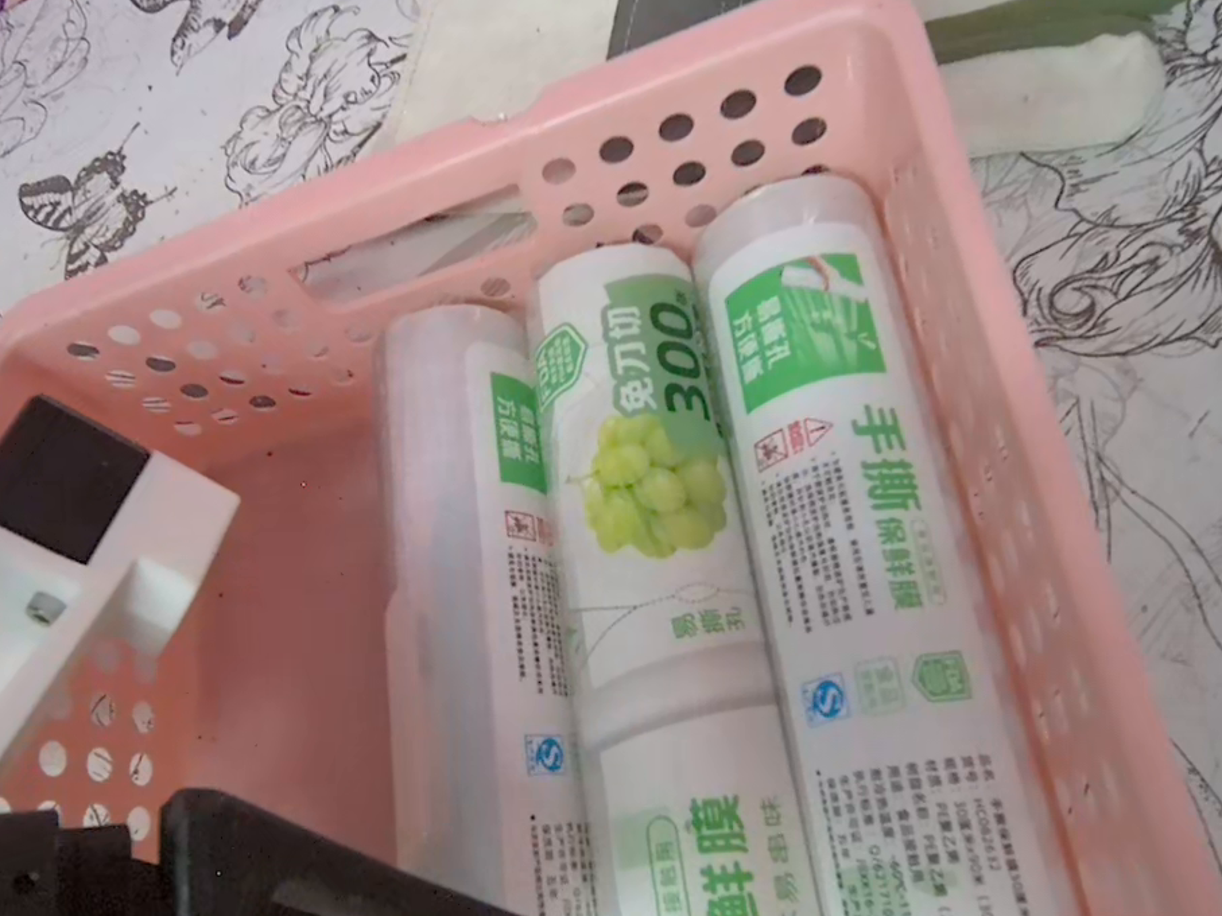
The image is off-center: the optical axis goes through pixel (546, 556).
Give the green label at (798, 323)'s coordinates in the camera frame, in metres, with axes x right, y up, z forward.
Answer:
(0.061, 0.047, 0.211)
